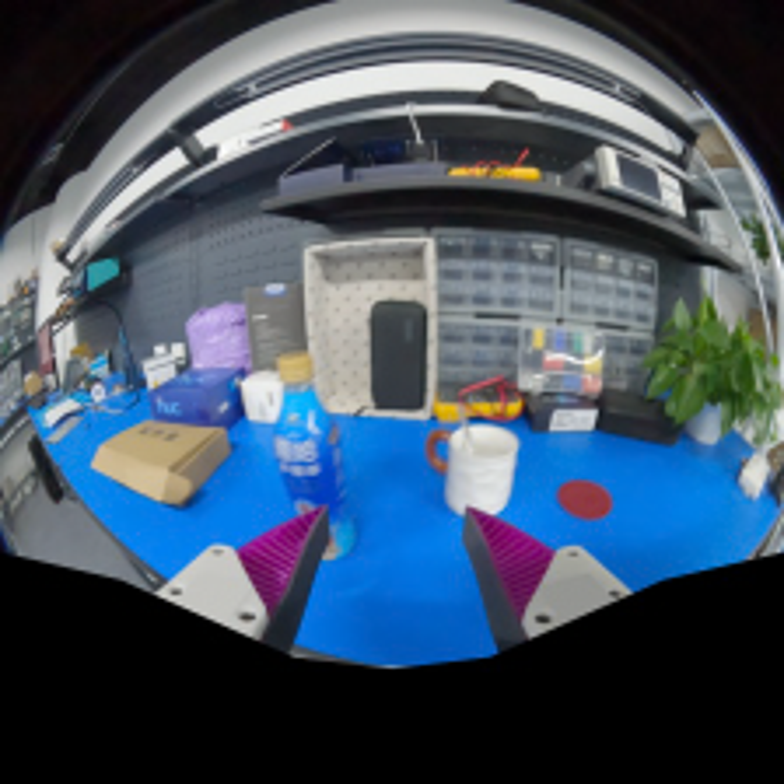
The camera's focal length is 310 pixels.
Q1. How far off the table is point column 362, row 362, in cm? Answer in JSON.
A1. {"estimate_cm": 9.2}

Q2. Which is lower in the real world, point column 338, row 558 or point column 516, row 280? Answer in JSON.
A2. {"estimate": "point column 338, row 558"}

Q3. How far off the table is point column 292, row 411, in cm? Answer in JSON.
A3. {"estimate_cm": 17.7}

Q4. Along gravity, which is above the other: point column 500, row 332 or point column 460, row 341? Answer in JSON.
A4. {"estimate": "point column 500, row 332"}

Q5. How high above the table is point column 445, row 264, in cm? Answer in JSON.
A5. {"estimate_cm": 30.2}

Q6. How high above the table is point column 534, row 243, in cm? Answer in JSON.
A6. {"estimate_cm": 35.8}

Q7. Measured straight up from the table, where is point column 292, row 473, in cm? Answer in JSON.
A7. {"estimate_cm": 12.3}

